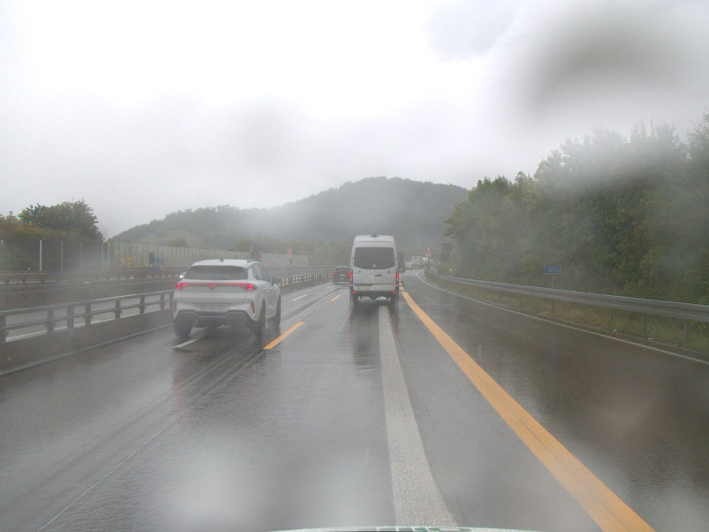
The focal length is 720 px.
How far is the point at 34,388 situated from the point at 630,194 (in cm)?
2194

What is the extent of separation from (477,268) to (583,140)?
33055 millimetres

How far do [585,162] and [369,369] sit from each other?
1320 cm

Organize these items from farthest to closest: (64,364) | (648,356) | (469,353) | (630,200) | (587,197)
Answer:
(587,197) → (630,200) → (648,356) → (469,353) → (64,364)

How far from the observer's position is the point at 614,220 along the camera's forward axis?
26.8 m

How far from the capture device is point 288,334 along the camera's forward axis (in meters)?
15.9

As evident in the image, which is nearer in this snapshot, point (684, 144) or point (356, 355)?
point (684, 144)

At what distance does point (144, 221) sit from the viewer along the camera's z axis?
1399 cm

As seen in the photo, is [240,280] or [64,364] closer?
[64,364]

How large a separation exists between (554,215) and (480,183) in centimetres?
3620

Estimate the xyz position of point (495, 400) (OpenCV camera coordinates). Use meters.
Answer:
(1.62, 1.46, 8.15)

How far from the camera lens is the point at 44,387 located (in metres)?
9.84

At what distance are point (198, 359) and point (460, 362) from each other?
214 inches

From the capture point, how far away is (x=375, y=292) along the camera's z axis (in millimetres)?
27310

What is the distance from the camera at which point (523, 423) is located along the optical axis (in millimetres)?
6960

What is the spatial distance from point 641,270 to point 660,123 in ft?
18.6

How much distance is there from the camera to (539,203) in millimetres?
38035

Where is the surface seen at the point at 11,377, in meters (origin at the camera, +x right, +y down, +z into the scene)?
(-4.67, 1.45, 9.91)

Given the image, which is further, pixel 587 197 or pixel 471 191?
pixel 471 191

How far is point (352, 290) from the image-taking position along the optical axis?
27351 millimetres

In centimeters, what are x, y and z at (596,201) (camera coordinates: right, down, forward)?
(1024, -259, 2996)

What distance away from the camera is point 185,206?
13959 mm

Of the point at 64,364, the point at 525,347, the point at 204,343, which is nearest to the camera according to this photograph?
the point at 64,364
